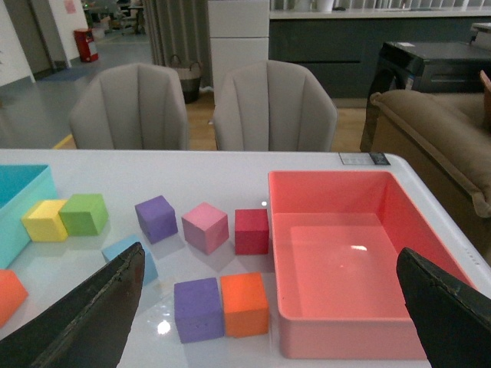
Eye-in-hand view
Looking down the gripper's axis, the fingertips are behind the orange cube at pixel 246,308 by 19.2 cm.
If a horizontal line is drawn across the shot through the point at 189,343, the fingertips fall above it.
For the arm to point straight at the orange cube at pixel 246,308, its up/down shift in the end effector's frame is 26.9 cm down.
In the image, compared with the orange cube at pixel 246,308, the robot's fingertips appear higher.
